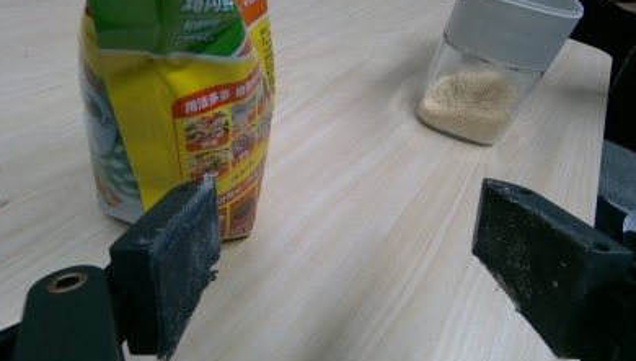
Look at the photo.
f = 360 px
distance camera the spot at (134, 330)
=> ~67 mm
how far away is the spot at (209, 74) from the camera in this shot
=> ~104 mm
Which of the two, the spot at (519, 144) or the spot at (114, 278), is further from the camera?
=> the spot at (519, 144)
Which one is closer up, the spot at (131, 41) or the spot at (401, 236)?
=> the spot at (131, 41)
